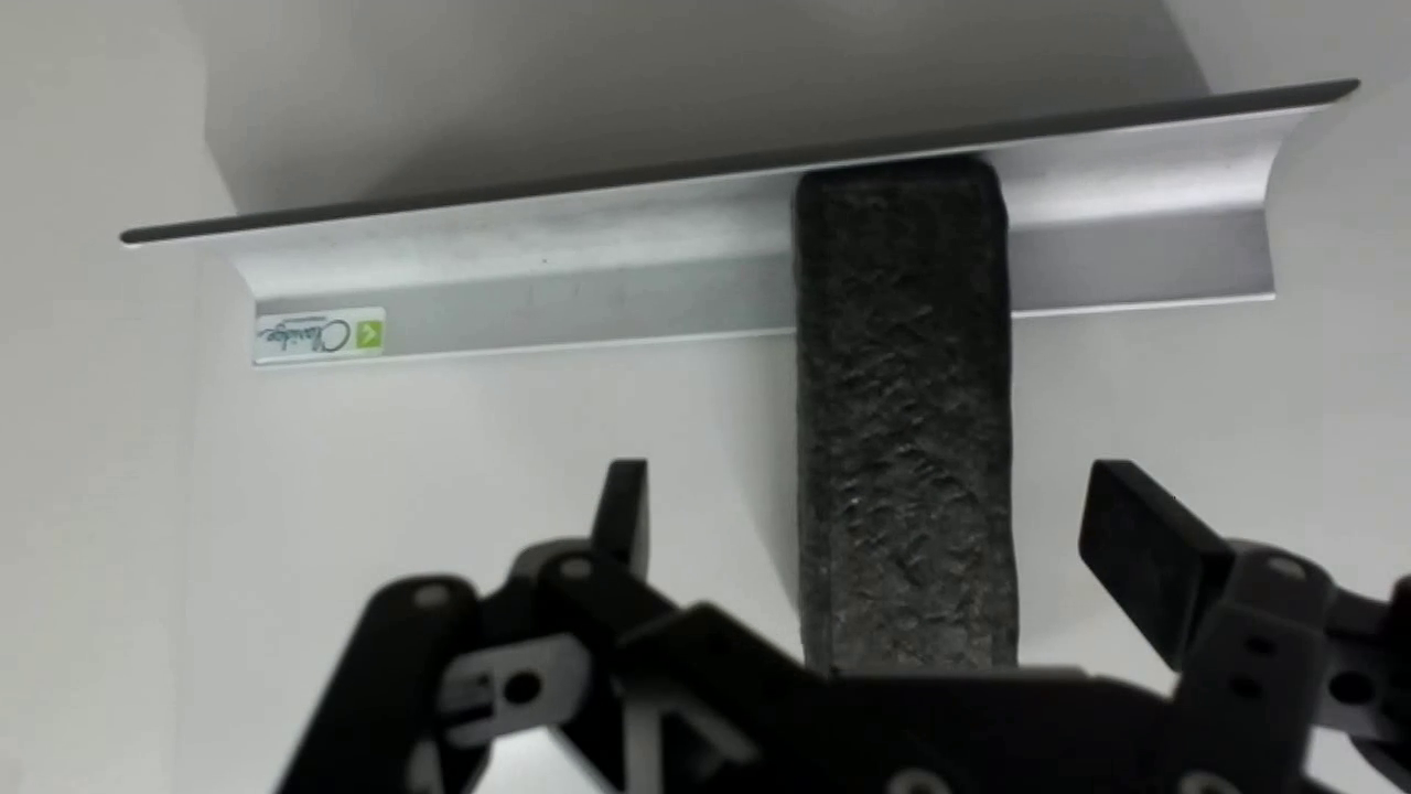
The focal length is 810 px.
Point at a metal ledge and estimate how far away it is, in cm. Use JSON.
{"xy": [529, 277], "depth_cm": 25.8}
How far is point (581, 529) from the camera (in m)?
0.253
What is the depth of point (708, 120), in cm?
25.5
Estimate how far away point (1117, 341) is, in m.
0.218
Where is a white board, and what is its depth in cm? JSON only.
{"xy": [474, 463], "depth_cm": 26.4}
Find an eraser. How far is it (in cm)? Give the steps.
Location: (907, 409)
Edge pixels: (798, 418), (1011, 413)
Size in the image = √((1011 − 798)² + (418 − 413)²) = 213 px
True size ≈ 4.9 cm
Depth = focal length × true size / size in the image = 810 × 4.9 / 213 = 18.6 cm
